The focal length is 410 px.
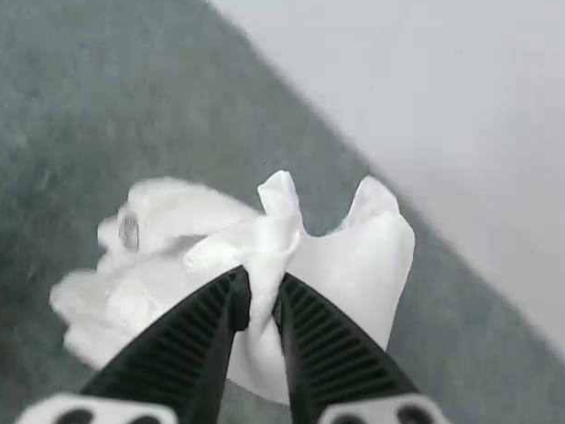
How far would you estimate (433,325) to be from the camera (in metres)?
0.391

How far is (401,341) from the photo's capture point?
14.69 inches

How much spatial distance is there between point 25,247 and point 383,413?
0.302 meters

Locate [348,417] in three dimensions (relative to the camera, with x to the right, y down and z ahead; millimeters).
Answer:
(12, 38, 77)

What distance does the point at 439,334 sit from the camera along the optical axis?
0.389 metres

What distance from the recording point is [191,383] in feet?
0.282

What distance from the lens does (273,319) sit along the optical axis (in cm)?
12.8

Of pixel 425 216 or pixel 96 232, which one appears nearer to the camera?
pixel 96 232

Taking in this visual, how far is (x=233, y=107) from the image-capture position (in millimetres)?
408

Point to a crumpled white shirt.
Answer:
[354,255]

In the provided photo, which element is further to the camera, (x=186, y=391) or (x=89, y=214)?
(x=89, y=214)

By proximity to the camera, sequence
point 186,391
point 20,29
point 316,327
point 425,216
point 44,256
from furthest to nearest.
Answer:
point 425,216 > point 20,29 > point 44,256 > point 316,327 > point 186,391

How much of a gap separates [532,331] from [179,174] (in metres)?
0.389

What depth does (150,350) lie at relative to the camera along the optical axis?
92 millimetres

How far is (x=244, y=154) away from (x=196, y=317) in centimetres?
29.8

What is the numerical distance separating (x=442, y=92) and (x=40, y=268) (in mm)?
338

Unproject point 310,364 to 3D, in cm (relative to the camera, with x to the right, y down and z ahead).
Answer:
(0.6, 3.4, 9.4)

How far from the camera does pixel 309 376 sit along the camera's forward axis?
9.0cm
